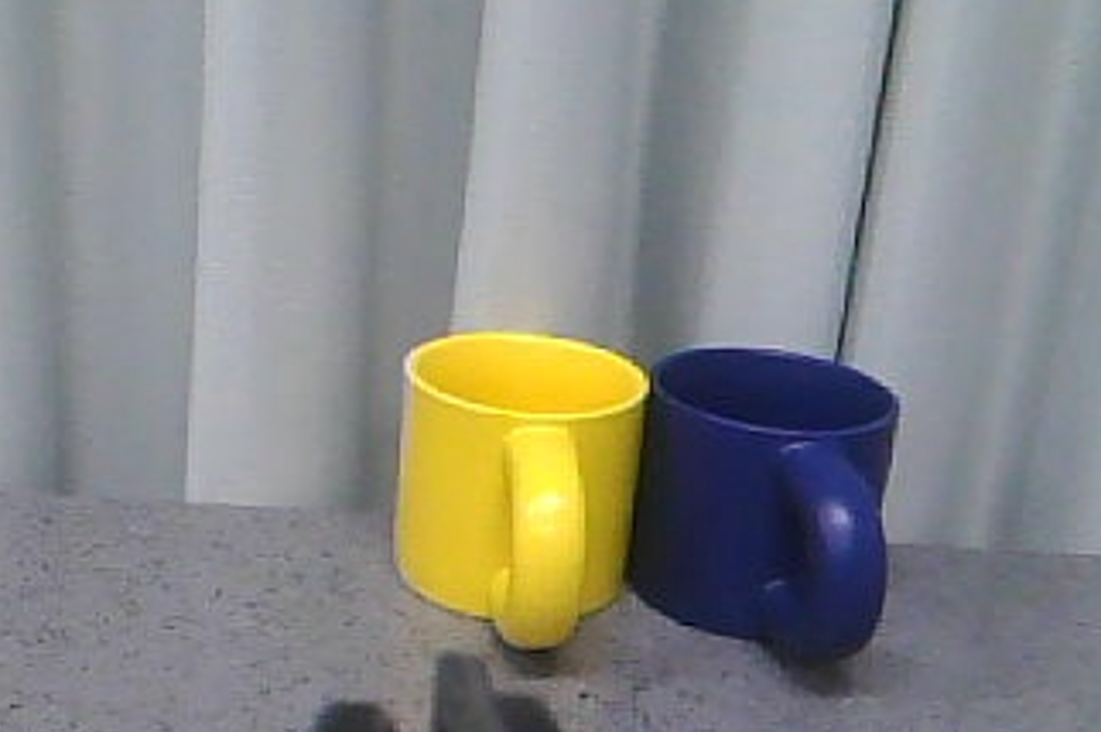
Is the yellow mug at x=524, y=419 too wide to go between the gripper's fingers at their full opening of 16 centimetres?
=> Nope.
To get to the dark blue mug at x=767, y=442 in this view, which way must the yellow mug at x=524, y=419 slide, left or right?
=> Right.
